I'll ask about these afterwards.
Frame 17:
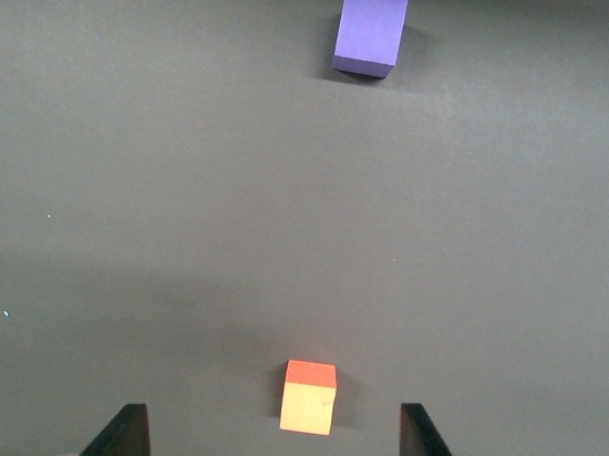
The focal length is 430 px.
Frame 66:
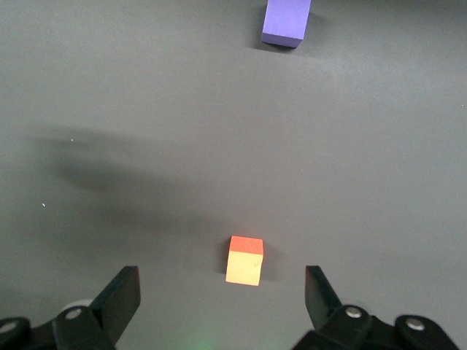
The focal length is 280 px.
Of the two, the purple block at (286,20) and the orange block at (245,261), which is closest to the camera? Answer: The purple block
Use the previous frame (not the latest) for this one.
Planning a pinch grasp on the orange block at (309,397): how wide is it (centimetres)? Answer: 6.1 cm
